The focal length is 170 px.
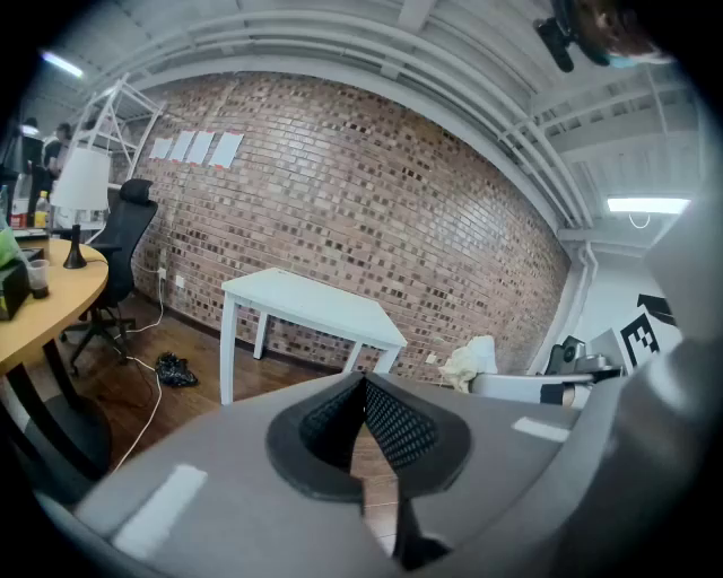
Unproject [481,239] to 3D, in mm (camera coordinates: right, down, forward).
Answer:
(1107, -429, 1315)

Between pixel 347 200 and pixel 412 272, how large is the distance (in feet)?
2.38

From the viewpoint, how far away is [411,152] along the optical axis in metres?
1.09

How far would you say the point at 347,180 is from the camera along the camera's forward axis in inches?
42.41

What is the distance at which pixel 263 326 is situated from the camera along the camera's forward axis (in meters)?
1.14

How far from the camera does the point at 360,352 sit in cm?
137.7

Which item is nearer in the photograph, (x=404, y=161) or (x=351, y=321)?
(x=351, y=321)

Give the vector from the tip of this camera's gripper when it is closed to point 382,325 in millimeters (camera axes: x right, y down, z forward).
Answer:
(104, 134, 697)

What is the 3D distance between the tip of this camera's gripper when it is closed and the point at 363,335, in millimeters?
593

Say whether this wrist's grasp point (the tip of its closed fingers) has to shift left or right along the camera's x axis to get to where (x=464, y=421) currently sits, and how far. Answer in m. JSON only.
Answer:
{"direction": "right", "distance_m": 0.029}

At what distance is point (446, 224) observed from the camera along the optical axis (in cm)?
124.2

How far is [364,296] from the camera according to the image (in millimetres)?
1270

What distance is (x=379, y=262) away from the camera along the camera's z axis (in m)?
1.23

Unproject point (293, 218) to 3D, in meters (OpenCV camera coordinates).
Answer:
(-0.457, -0.476, 1.084)

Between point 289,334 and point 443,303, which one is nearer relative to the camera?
point 289,334

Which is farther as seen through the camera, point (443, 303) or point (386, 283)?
point (443, 303)

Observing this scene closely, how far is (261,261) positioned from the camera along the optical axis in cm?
111.1

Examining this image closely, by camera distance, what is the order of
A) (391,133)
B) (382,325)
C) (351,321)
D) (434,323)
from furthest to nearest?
(434,323) → (391,133) → (382,325) → (351,321)

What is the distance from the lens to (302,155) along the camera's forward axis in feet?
3.25

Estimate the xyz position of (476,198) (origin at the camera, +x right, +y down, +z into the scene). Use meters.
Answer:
(1.032, -0.789, 1.228)

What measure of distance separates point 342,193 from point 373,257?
1.663 feet

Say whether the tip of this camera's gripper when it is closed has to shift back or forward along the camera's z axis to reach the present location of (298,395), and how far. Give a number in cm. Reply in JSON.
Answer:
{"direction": "back", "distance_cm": 3.6}

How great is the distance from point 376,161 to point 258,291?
3.825 ft

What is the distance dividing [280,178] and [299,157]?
0.676ft

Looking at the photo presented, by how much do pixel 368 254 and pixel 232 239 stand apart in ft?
3.32

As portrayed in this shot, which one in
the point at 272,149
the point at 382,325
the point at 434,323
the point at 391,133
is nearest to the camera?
the point at 382,325

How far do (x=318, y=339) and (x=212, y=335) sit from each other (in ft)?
3.03
